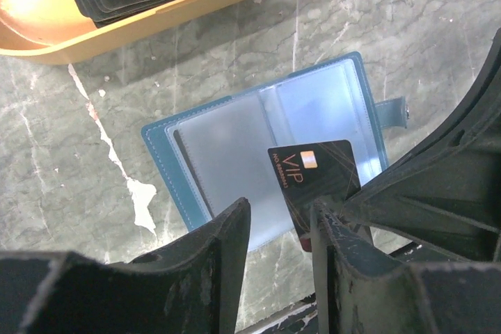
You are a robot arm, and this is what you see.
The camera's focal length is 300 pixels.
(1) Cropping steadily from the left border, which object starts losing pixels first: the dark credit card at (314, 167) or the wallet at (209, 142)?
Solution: the wallet
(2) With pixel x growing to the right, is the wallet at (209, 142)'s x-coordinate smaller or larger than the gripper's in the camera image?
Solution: smaller
